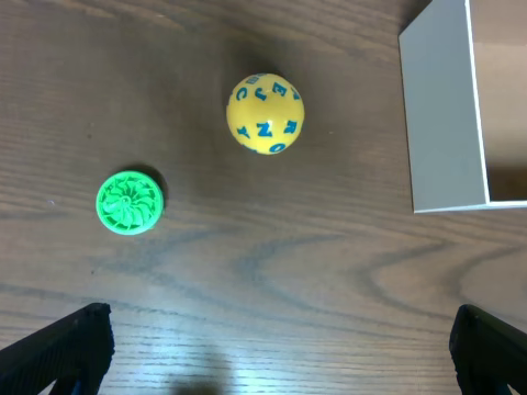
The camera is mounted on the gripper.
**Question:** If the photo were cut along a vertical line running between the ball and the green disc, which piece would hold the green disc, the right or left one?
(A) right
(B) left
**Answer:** B

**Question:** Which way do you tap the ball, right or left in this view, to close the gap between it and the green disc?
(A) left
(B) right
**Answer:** A

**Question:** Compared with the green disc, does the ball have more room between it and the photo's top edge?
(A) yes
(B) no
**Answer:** B

